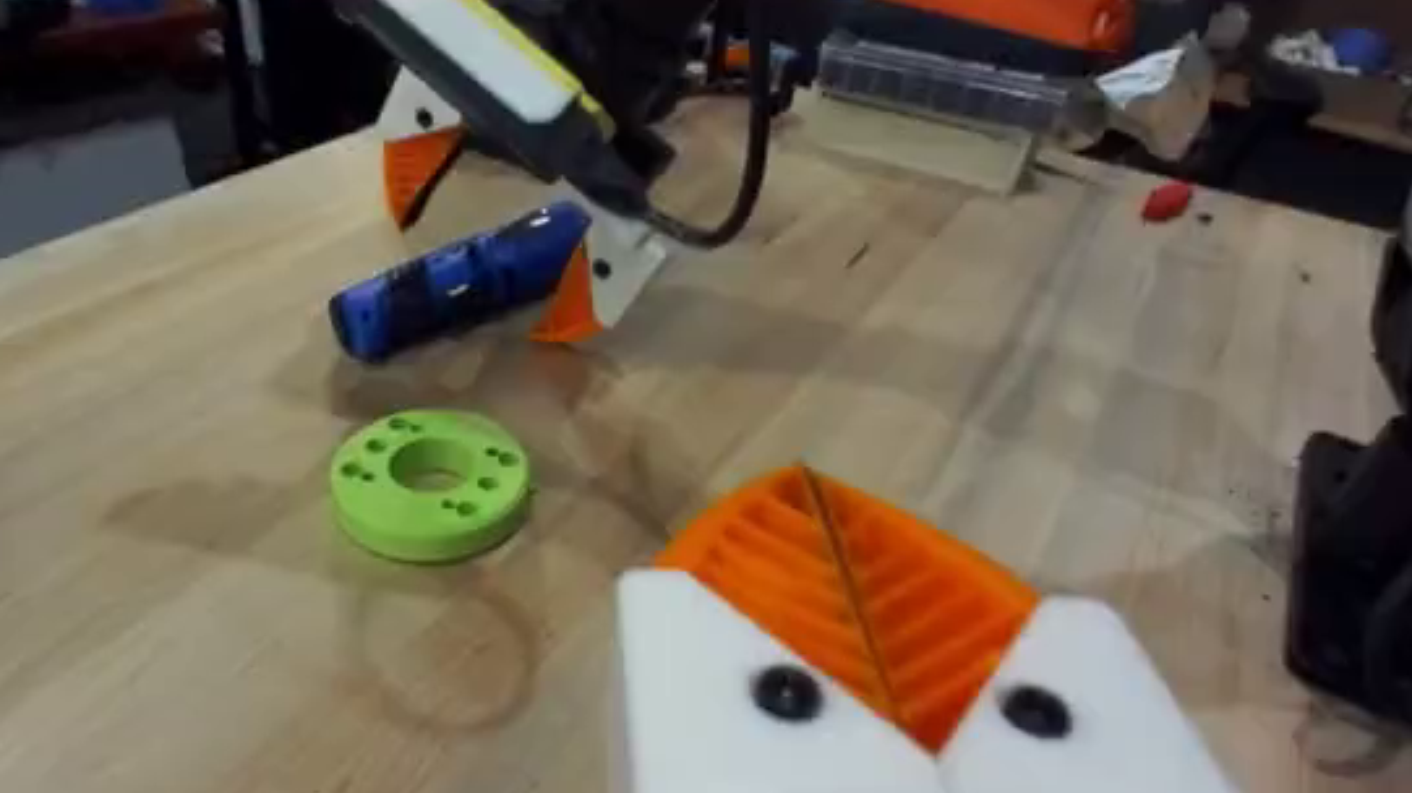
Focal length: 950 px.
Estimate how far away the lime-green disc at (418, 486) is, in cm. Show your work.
Real span ~ 8.5 cm
Endpoints: (332, 486), (531, 486)
Apparent span = 531 - 332 = 199 px
Depth = focal length * real span / apparent span = 950 * 8.5 / 199 = 40.6 cm
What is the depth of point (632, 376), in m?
0.527
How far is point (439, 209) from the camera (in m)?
0.686
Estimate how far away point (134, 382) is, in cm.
49.3
